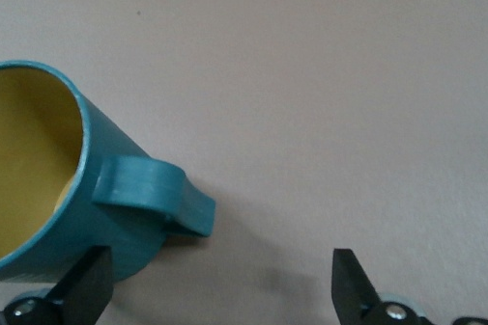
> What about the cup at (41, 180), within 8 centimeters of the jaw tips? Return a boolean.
False
